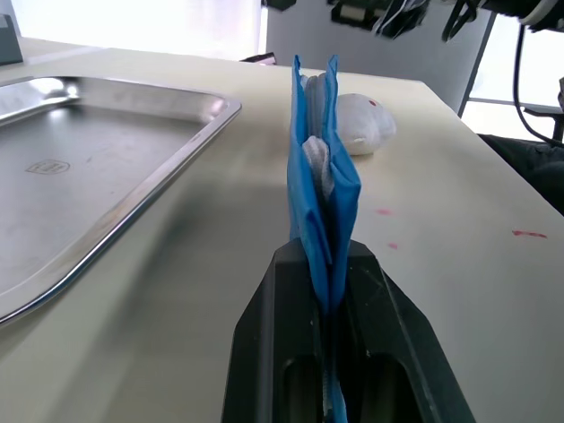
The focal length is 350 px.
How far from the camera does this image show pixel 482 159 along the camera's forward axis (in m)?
0.33

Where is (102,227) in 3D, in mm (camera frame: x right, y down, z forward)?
(-76, 7, 149)

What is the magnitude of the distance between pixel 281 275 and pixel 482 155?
338 millimetres

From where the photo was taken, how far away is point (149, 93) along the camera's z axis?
1.106 feet

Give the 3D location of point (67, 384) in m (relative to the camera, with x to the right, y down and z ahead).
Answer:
(-0.075, 0.060, 0.121)

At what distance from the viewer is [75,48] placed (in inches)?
24.01

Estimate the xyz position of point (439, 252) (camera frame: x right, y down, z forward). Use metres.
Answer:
(0.092, 0.024, 0.205)

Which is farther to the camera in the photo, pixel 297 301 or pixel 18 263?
pixel 18 263

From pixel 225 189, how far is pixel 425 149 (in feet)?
0.68

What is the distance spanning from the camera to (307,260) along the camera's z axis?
7.3cm

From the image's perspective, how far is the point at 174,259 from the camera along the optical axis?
0.584 ft

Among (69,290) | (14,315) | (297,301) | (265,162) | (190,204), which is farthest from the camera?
(265,162)

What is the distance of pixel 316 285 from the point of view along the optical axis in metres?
0.07

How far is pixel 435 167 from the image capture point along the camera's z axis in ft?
1.01

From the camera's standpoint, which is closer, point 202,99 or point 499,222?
point 499,222

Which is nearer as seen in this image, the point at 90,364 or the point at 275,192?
the point at 90,364

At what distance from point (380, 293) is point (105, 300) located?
0.13 meters

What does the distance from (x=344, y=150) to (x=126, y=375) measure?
0.11m

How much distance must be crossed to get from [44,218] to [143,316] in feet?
0.31

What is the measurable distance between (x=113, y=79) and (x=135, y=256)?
240mm

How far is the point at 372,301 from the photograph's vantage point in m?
0.07

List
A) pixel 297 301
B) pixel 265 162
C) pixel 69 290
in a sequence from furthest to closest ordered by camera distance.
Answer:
pixel 265 162
pixel 69 290
pixel 297 301

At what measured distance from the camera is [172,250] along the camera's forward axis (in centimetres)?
18.3
